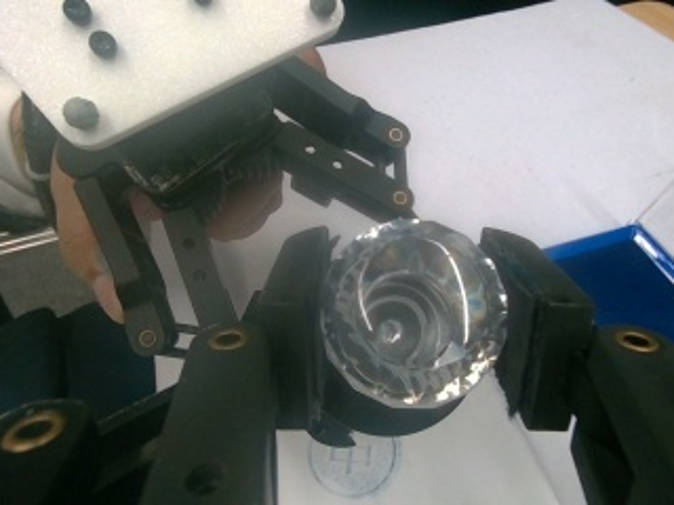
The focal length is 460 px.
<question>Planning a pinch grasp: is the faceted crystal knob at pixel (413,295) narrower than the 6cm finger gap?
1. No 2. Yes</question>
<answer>2</answer>
